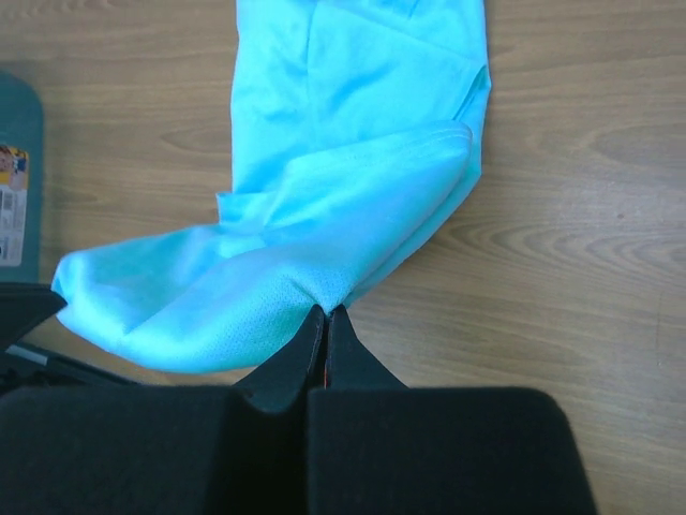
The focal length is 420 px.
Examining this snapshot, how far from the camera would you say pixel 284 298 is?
0.483ft

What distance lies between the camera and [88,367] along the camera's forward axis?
1.484ft

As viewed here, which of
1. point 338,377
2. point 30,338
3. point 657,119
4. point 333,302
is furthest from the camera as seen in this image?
point 30,338

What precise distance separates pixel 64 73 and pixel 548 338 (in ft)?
1.826

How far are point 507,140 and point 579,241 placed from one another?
0.086 m

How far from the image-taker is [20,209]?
0.453 meters

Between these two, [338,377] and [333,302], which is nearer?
[338,377]

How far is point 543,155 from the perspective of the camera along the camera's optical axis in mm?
289

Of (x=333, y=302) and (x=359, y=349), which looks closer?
(x=359, y=349)

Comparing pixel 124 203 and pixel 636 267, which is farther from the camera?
pixel 124 203

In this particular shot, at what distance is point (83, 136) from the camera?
457 mm

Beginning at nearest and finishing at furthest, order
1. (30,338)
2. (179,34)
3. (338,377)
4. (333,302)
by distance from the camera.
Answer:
(338,377) < (333,302) < (179,34) < (30,338)

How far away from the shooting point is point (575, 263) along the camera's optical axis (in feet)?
0.925

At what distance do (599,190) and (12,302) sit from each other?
14.36 inches

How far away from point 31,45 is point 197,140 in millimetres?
282

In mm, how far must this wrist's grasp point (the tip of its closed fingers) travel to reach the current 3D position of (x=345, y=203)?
155

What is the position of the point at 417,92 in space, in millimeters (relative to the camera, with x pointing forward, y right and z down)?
(313, 53, -124)

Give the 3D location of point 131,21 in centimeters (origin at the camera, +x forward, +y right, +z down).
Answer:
(43.1, -22.3, -24.6)

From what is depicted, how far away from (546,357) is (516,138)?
15.4 cm

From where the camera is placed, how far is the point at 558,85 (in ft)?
0.937

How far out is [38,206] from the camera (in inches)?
18.71

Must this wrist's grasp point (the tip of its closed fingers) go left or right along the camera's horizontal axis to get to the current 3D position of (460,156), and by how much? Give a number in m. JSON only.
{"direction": "right", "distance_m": 0.076}

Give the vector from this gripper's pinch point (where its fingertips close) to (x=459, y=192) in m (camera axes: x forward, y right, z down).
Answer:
(0.133, 0.082, -0.065)

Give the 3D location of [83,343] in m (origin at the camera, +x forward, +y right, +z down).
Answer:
(0.458, -0.289, 0.092)

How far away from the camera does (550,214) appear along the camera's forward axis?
288 millimetres

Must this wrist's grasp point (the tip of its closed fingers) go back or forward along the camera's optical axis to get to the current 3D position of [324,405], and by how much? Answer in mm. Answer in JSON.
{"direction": "back", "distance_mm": 115}

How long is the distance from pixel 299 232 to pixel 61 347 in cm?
35.5
